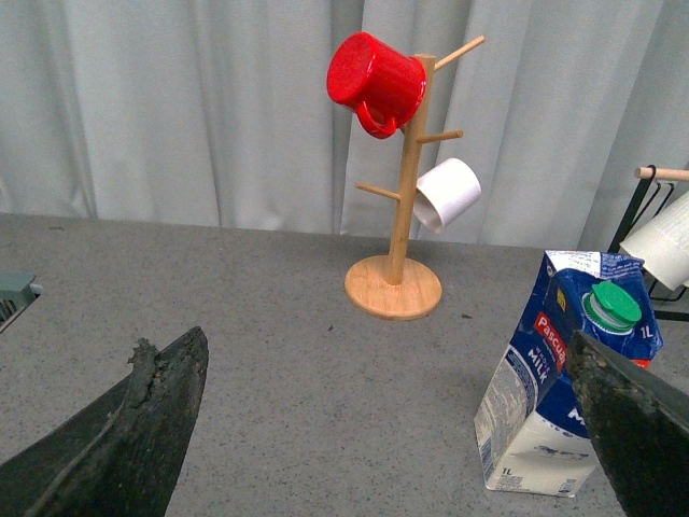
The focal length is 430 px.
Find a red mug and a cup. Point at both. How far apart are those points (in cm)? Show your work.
Red mug: pixel (374, 80), depth ≈ 37.7 cm
Cup: pixel (448, 189), depth ≈ 50.0 cm
Difference in the image plane ≈ 12.1 cm
Depth difference = 50.0 - 37.7 = 12.3 cm
Distance = sqrt(difference in the image plane^2 + depth difference^2) = sqrt(12.1^2 + 12.3^2) = 17.3 cm
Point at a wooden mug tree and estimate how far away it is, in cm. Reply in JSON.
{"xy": [391, 285], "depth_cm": 57.6}
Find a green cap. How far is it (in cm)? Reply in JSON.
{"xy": [610, 307], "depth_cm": 25.7}
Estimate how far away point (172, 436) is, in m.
0.083
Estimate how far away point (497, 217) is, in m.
0.686
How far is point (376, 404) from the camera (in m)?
0.430
